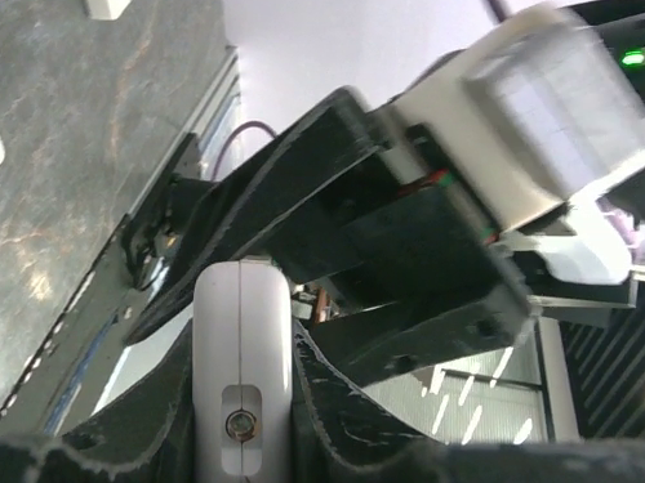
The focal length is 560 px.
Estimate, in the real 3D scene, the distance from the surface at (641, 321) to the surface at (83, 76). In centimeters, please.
around 391.8 cm
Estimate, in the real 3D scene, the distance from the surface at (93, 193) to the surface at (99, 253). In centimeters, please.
around 5.7 cm
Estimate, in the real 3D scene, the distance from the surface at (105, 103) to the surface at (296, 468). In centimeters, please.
around 40.8 cm
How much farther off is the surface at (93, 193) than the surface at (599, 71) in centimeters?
around 29.0 cm
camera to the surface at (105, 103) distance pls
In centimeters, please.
around 42.9 cm
